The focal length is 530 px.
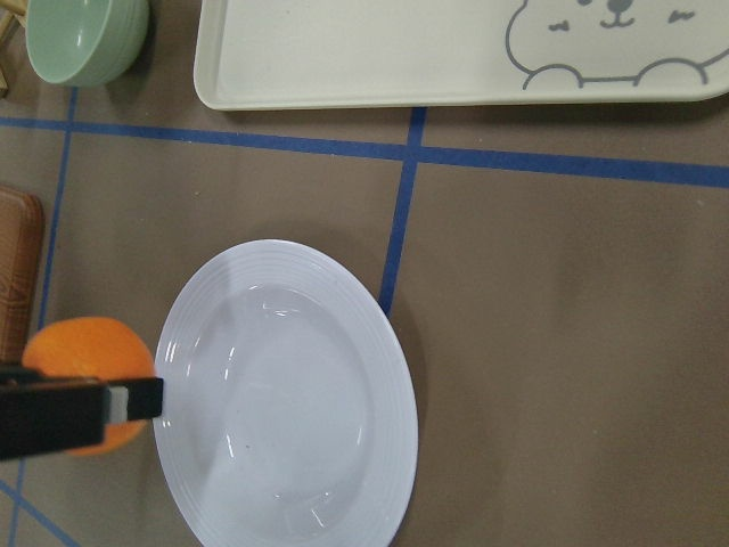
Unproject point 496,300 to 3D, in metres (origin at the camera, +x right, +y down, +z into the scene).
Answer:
(0.072, 0.016, 0.290)

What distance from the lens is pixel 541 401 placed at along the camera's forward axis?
0.27m

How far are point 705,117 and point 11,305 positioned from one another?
64.7 cm

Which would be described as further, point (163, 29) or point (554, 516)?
point (163, 29)

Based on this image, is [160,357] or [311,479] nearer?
[311,479]

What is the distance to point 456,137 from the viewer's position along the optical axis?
30.8cm

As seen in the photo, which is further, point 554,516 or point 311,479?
point 311,479

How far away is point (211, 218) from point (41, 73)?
22.7cm

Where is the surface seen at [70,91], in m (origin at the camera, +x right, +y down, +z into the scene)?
(-0.319, -0.195, 0.567)

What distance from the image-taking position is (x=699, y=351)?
23.5 cm

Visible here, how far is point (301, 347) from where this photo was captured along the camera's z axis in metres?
0.35

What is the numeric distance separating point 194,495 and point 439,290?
0.23 m

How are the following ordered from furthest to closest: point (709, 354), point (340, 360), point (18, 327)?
1. point (18, 327)
2. point (340, 360)
3. point (709, 354)

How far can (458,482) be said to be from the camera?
298 millimetres

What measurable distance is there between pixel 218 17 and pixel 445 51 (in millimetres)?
207

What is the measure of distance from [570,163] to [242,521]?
1.000 feet

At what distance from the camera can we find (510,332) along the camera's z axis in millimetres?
285

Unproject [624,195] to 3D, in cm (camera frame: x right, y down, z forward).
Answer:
(12.6, -3.7, 25.5)

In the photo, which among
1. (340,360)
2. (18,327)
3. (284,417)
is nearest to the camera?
(340,360)

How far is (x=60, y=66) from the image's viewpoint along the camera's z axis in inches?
19.21

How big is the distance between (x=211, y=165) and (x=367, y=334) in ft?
0.72

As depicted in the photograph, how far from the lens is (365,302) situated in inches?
11.69

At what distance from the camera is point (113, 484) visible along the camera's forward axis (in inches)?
19.25
